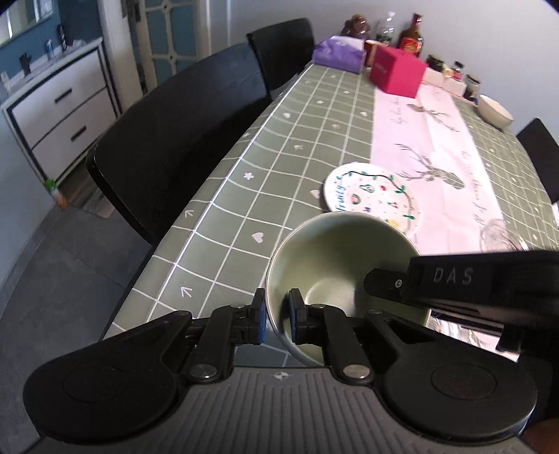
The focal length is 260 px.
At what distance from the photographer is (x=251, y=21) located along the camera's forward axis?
852 millimetres

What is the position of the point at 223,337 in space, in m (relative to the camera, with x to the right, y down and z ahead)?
(-0.018, 0.033, 0.077)

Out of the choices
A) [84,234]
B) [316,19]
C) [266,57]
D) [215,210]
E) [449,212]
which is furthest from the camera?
[84,234]

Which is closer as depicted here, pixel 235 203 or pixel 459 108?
pixel 235 203

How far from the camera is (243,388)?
56 millimetres

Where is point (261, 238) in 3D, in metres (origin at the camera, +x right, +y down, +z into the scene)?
(-0.023, 0.006, 0.315)

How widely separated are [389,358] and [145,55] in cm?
197.8

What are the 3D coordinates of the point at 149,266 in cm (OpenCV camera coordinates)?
(-15.3, 3.9, 27.7)

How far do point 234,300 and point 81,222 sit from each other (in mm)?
1408

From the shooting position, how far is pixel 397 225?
33.4 cm

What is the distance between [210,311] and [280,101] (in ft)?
1.435

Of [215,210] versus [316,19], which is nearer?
[215,210]

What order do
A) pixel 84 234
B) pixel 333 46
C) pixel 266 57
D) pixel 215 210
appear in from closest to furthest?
pixel 215 210, pixel 266 57, pixel 333 46, pixel 84 234

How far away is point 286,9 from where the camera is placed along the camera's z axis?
30.21 inches

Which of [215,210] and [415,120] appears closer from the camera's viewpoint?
[215,210]

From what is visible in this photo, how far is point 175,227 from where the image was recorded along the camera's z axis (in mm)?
311

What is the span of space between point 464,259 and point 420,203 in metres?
0.329

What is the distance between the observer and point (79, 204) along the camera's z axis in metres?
1.231

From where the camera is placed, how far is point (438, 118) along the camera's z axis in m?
0.560

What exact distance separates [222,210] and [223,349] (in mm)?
276

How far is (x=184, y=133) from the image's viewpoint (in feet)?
1.126

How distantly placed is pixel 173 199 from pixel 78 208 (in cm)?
139.4

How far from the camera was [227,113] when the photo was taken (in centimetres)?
42.8
